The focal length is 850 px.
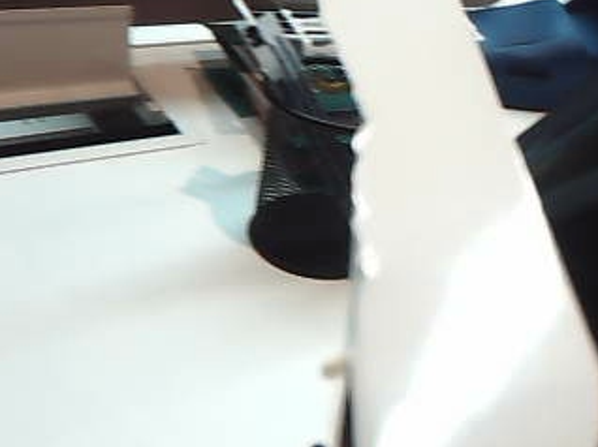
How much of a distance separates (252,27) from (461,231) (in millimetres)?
401

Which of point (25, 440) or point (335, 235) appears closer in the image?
point (25, 440)

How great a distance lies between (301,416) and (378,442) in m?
0.339

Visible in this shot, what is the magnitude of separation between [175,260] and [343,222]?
94mm

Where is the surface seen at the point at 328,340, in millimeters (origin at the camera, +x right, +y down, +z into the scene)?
(15, 60, 451)

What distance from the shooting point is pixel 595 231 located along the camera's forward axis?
11.5 cm

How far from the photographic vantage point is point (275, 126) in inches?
18.99

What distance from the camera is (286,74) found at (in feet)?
1.532

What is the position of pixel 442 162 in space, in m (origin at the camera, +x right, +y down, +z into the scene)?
(0.016, -0.007, 0.093)

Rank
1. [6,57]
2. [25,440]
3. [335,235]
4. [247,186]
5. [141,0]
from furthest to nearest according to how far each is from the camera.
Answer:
[141,0] > [6,57] > [247,186] > [335,235] > [25,440]

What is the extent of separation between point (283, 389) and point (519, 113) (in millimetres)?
384

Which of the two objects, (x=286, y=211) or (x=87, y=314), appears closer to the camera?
(x=87, y=314)

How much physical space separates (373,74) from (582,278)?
44 mm

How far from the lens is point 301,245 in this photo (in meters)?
0.497

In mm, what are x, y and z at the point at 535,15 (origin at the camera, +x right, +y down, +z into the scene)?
(206, -182, 719)

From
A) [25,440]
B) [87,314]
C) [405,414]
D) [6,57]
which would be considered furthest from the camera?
[6,57]

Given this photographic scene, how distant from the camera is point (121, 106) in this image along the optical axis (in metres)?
0.631

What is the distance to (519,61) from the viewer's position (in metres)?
0.695

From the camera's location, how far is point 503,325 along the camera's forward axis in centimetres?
8.0

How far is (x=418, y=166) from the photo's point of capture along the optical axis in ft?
0.302

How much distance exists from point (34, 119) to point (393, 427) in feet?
1.847

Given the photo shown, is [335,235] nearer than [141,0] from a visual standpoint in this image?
Yes

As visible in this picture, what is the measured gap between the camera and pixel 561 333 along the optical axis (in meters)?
0.079
